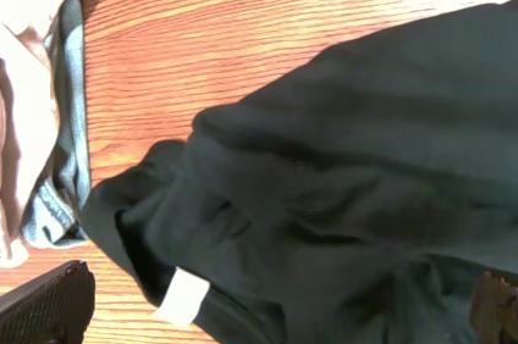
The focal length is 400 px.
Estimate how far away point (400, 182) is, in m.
0.245
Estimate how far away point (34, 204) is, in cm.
27.1
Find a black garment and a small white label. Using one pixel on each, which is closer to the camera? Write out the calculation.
Black garment: pixel (457, 150), depth ≈ 23.1 cm
Small white label: pixel (188, 288), depth ≈ 27.8 cm
Depths: 23.1 < 27.8
Answer: black garment
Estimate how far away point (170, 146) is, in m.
0.288
